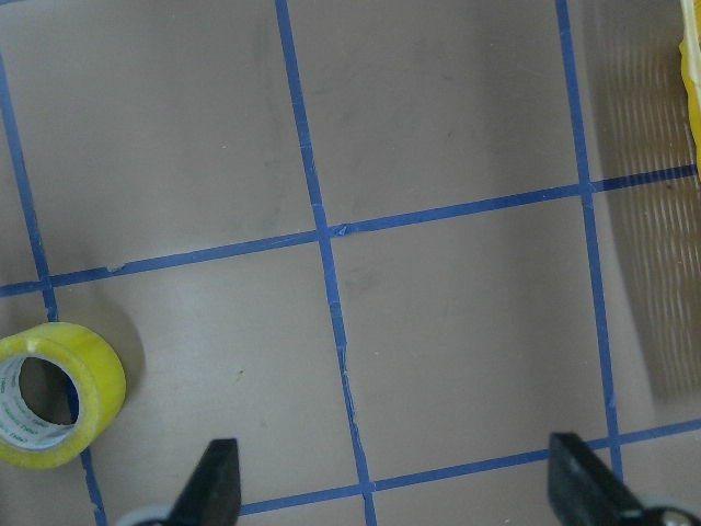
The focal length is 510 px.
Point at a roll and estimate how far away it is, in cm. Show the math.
Position in the image: (35, 443)
Opposite edges: (62, 322), (62, 464)
Apparent size = 464 - 322 = 142 px
True size ≈ 11.6 cm
Depth = focal length · true size / apparent size = 510 · 11.6 / 142 = 41.7 cm
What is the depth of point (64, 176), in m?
0.436
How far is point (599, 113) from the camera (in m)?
0.451
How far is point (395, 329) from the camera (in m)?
0.464
